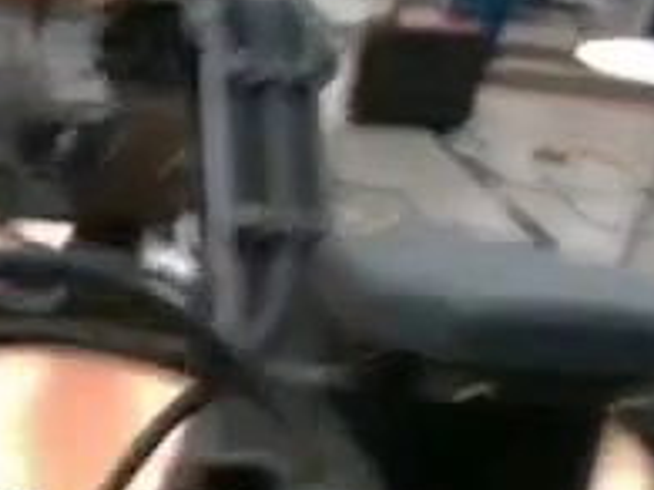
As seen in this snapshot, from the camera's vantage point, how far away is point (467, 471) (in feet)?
0.610

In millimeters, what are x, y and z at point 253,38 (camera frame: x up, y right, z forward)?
(69, -26, 380)

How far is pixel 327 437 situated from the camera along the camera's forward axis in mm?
186

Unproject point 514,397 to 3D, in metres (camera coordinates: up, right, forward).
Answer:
(-0.025, 0.029, 0.185)

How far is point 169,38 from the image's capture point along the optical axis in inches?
16.79

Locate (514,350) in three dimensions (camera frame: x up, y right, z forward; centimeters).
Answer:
(-1.7, 2.8, 18.2)

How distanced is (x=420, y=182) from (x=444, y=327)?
12.122 feet

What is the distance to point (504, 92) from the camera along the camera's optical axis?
5008 millimetres

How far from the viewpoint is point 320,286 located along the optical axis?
0.198 meters

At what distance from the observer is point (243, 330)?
0.307 metres

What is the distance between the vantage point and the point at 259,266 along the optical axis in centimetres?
32.5

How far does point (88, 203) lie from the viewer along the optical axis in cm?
70.4

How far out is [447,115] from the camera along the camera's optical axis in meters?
4.510
